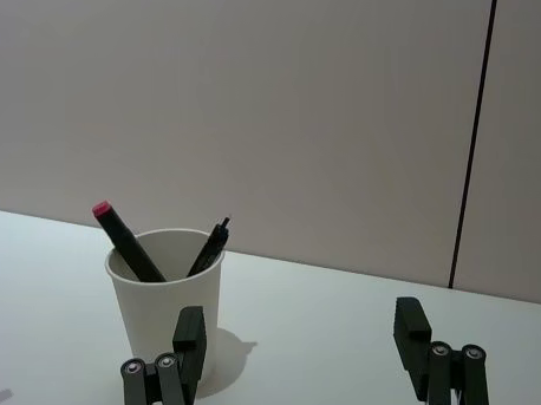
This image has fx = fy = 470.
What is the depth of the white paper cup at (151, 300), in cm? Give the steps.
True size ~ 7.3 cm
Opposite edges: (117, 298), (216, 306)
Size in the image = sqrt((216 - 117)**2 + (306 - 298)**2) = 99 px
Depth = focal length * true size / size in the image = 470 * 7.3 / 99 = 34.7 cm
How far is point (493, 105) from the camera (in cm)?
43.8
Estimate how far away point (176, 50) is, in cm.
52.0
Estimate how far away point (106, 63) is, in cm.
55.2
